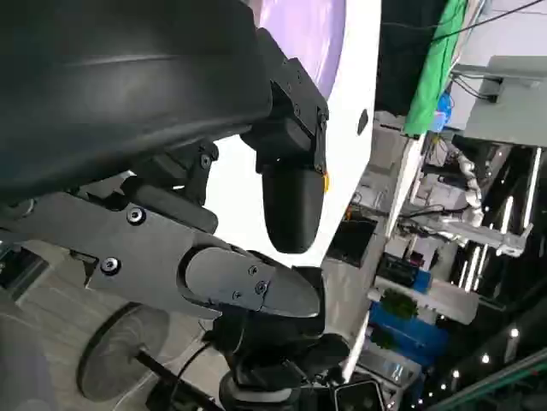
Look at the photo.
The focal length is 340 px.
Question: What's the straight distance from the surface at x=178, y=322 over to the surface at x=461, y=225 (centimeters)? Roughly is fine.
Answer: 175cm

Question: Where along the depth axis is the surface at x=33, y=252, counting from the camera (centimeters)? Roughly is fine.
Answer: 81cm

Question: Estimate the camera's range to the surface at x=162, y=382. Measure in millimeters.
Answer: 1438mm

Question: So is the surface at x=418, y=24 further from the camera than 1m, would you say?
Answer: no

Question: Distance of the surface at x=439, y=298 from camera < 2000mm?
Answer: no

